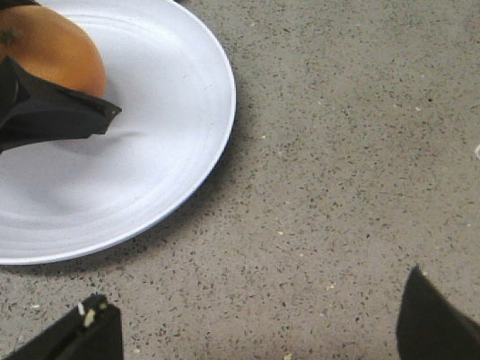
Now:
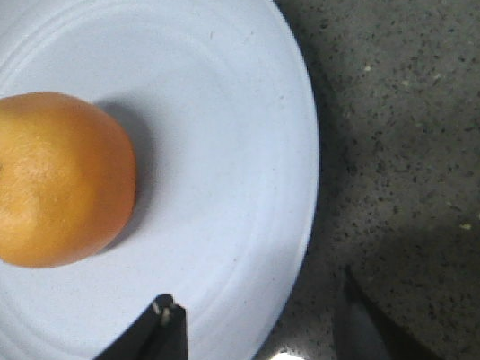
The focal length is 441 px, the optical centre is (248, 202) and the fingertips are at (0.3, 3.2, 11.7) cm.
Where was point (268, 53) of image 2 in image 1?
[216, 98]
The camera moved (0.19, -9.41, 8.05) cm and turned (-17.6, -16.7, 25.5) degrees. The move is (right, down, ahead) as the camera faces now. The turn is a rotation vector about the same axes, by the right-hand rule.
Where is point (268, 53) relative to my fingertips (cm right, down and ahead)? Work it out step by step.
In image 1: (216, 98)
Lens distortion: small
Corrected for the turn = (216, 98) rotated by (17.6, 16.7, -25.5) degrees = (266, -60)
Parallax in y = -60 − 53 = -113 px
Pixels from centre = -60 − 202 = -262 px
Depth = (focal length × move down − pixels from centre × move ahead) ÷ parallax = (441 × (-9.41) − (-262) × 8.05) ÷ (-113) = (-4149.81 − (-2109.1)) ÷ (-113) = -2040.71 ÷ (-113) = 18.1 cm
Right of the camera = (x − centre x) × depth ÷ focal length = (268 − 248) × 18.1 ÷ 441 = 0.8 cm
Down from the camera = (y − centre y) × depth ÷ focal length = (53 − 202) × 18.1 ÷ 441 = -6.1 cm
From the fingertips = (right, down, depth) − fingertips = (0.8, -6.1, 18.1) − (0.3, 3.2, 11.7) = (0.5, -9.3, 6.4) cm
Between the fingers? no
